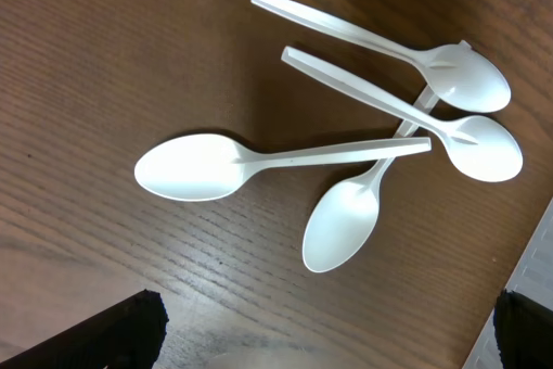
Query: Should a planner that only sees the left half of the picture be able to grasp the handle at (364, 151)?
Result: No.
Query: In photo terms, if a rope tied to the handle is pulled rightwards, does the handle move toward the centre or away from the centre?
Result: Away from the centre.
